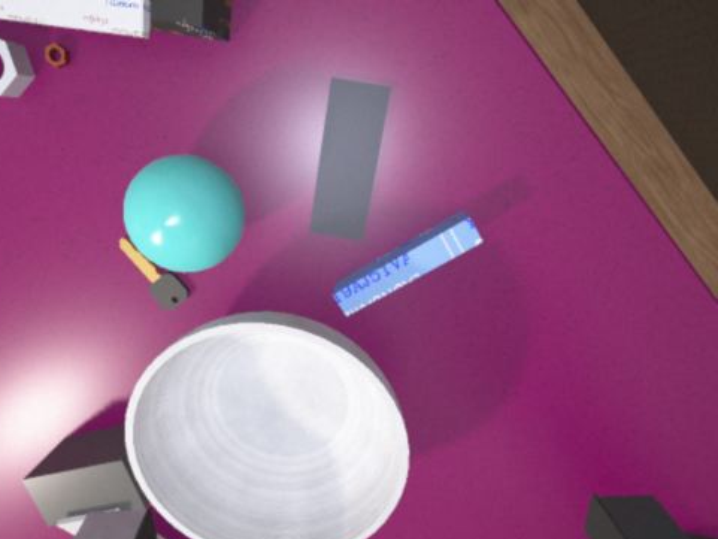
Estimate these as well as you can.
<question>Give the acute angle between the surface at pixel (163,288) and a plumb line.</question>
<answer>roughly 90 deg</answer>
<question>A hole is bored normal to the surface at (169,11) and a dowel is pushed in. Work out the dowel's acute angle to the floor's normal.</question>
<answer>roughly 0 deg</answer>
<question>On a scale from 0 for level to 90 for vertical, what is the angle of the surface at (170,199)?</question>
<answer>roughly 25 deg</answer>
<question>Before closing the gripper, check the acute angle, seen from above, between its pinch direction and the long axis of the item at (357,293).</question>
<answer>roughly 31 deg</answer>
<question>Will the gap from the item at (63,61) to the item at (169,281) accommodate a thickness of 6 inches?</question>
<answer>no</answer>
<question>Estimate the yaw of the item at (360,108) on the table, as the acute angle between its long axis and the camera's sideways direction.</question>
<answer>roughly 80 deg</answer>
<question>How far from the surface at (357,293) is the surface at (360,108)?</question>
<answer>roughly 4 inches</answer>
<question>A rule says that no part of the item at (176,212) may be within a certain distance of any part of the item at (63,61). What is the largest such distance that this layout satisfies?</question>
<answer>roughly 3 inches</answer>
